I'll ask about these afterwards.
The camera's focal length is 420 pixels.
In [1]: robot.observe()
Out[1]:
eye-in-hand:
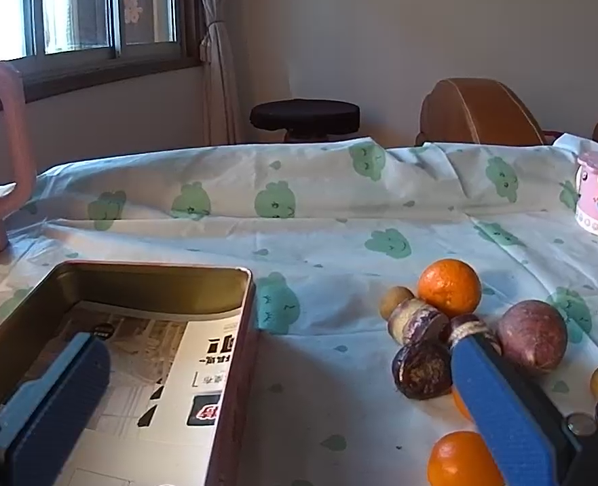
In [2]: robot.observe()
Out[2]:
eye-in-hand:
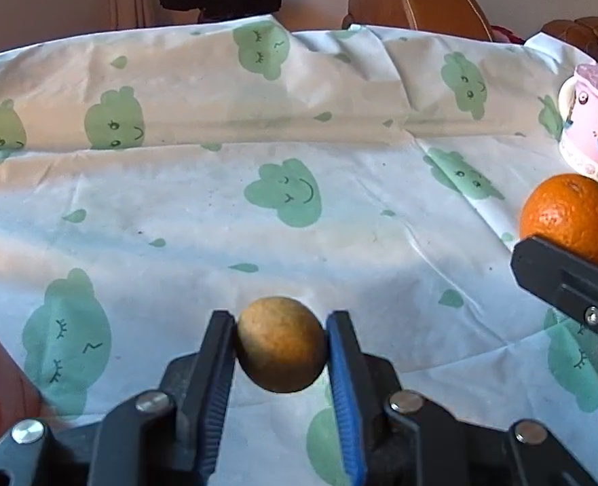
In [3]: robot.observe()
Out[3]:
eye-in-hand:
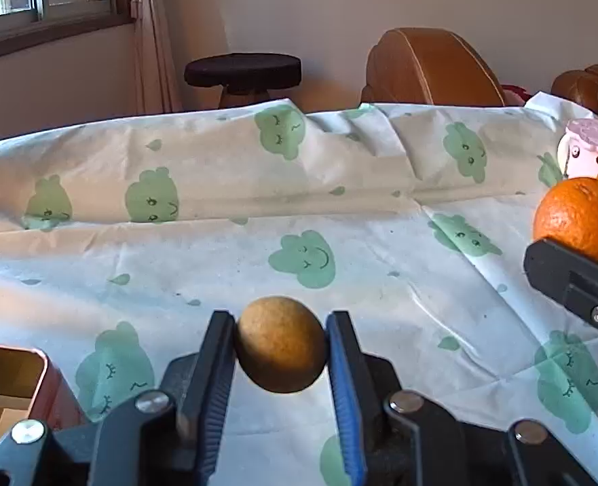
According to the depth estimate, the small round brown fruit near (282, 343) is 0.10 m from the camera.
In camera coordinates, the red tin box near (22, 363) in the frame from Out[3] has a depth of 0.14 m.
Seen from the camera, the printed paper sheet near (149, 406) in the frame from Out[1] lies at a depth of 0.21 m.
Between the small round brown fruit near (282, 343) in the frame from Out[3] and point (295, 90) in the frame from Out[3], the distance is 2.44 m.
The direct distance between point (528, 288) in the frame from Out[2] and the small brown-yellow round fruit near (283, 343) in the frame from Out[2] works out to 0.08 m.
